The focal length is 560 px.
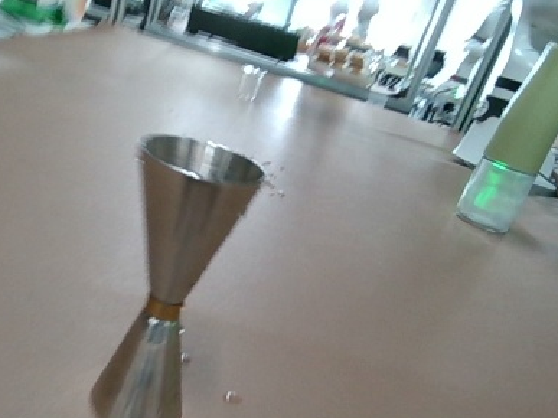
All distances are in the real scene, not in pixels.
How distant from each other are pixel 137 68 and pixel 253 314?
88.6cm

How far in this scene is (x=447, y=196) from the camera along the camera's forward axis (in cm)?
88.8

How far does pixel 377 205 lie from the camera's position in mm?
707

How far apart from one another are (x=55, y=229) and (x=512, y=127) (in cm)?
59.0

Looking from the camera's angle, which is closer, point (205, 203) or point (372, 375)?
point (205, 203)

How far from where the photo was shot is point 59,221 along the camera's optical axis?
38.3cm

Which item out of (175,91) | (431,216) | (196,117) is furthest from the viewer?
(175,91)

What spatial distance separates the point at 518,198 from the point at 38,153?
0.586 m

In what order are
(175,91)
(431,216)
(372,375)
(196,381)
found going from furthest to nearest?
(175,91), (431,216), (372,375), (196,381)

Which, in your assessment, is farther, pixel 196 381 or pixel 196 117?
pixel 196 117

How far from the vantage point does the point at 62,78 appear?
818 millimetres

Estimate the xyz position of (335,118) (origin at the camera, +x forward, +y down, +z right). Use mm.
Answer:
(1311, -201, 123)

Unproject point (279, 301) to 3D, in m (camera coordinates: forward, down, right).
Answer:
(0.382, 0.064, -0.001)

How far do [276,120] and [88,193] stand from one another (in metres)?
0.644

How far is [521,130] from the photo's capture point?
73.4 cm

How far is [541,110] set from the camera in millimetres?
724

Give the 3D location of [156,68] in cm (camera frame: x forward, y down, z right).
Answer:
(120.2, -30.0, -26.4)

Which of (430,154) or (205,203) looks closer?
(205,203)

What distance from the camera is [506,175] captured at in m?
0.747

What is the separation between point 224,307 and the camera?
348 mm

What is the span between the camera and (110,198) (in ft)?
1.479

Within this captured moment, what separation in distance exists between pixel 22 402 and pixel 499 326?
0.382 m

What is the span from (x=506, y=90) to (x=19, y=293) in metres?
1.143
